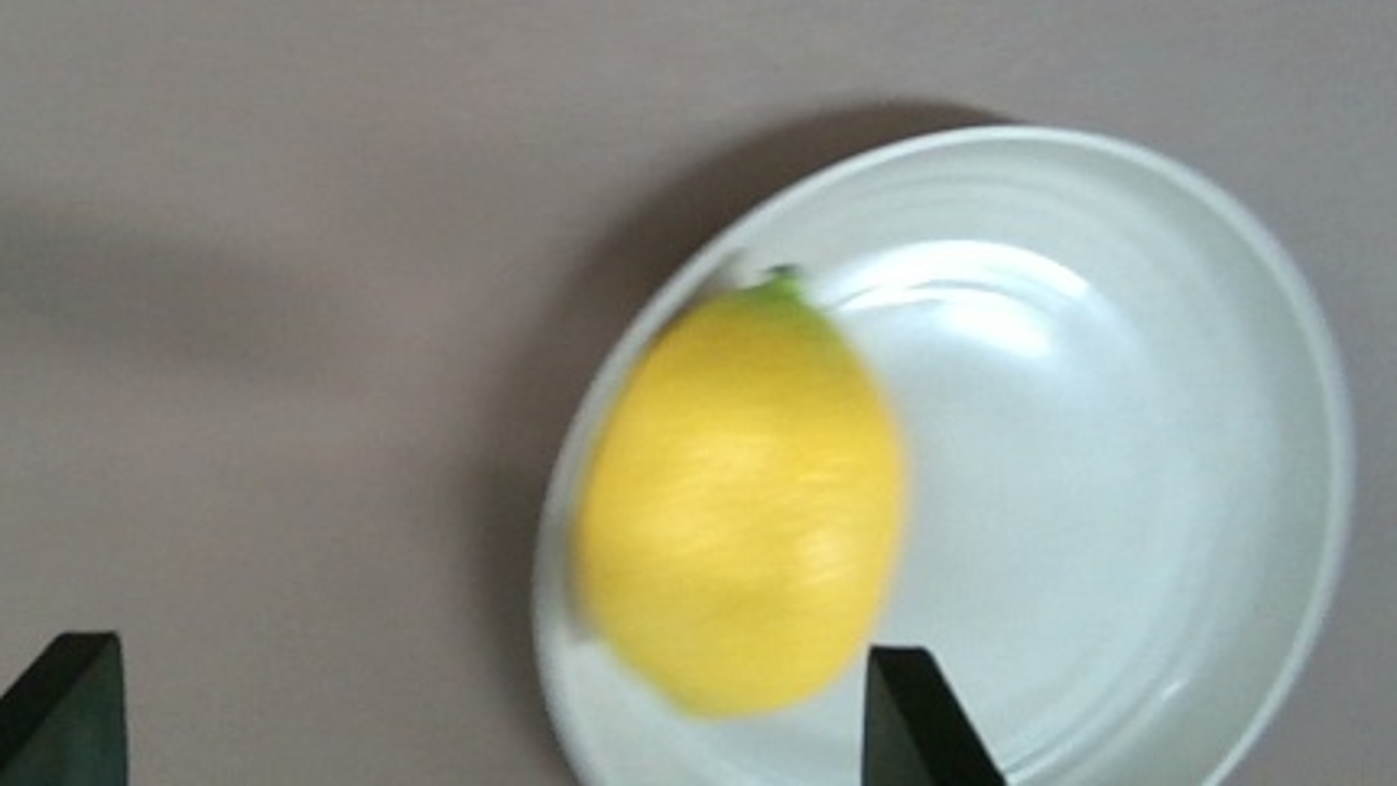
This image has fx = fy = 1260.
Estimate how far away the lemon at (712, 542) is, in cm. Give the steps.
True size ≈ 7.3 cm
Edges: (609, 646), (875, 380)
Size in pixels = √((875 − 609)² + (646 − 380)²) = 376 px
Depth = focal length × true size / size in pixels = 1260 × 7.3 / 376 = 24.5 cm
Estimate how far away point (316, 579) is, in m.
0.270
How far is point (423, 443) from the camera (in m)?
0.268
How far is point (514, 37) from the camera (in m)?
0.254
